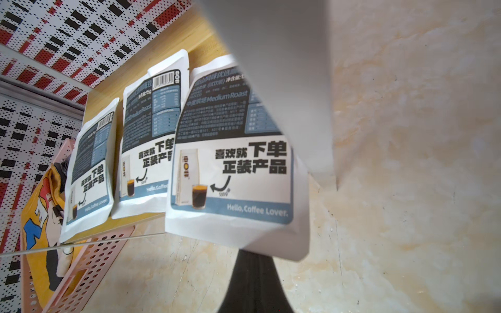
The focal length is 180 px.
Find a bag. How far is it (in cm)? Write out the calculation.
Position in the image: (155, 96)
Edge pixels: (143, 213), (159, 63)
Span in pixels = √((159 - 143)² + (213 - 63)²) = 151 px
Actual span ≈ 12.6 cm
Distance = focal length · actual span / span in pixels = 180 · 12.6 / 151 = 15.0 cm
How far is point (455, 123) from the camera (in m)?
0.20
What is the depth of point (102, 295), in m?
0.39
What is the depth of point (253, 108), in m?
0.11
